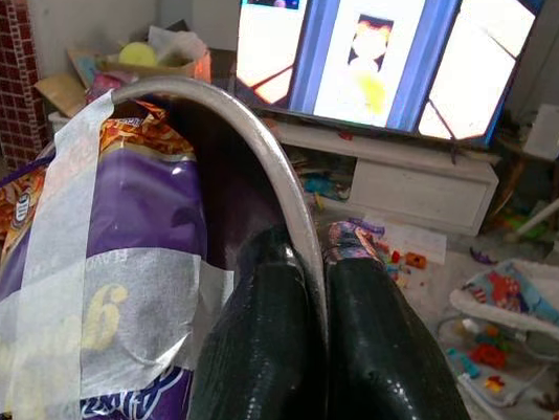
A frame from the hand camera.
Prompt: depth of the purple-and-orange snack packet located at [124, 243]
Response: The purple-and-orange snack packet located at [124, 243] sits 0.107 m from the camera.

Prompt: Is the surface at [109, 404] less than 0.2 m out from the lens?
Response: yes

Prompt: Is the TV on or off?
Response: The TV is on.

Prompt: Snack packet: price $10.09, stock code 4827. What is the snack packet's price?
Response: $10.09

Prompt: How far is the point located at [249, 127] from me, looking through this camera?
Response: The point located at [249, 127] sits 0.103 m from the camera.

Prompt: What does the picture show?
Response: Dark gripper fingers hold the metallic rim of a container beside a taped snack packet, with a TV and a toy-strewn floor behind.

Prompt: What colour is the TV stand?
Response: The TV stand is white.

